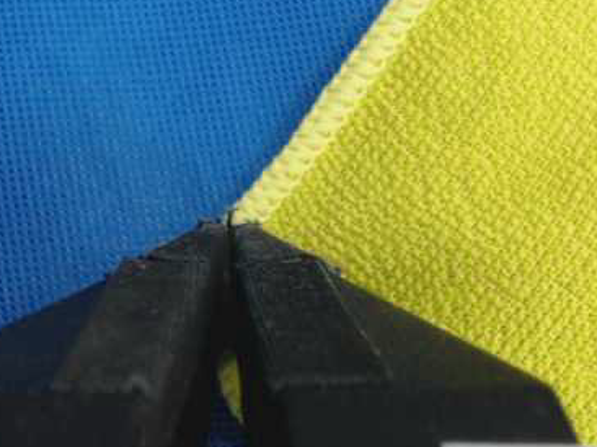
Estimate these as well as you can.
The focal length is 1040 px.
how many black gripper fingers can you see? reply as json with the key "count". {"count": 2}
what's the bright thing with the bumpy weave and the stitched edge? it's a piece of yellow cloth.
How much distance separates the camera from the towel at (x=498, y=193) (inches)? 6.9
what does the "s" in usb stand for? serial
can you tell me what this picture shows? a black gripper with its two fingers together is at the stitched edge of a yellow cloth, with a blue mesh-like surface beside it.
